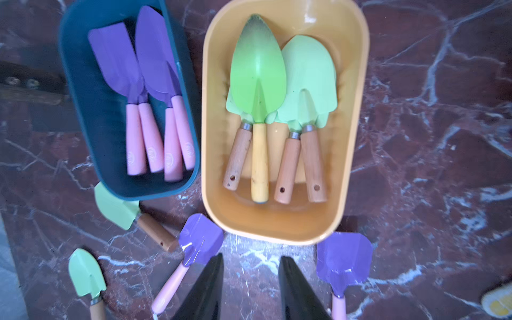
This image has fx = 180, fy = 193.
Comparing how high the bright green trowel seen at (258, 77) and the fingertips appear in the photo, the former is higher.
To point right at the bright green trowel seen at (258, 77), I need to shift 0.3 in right and 2.9 in up.
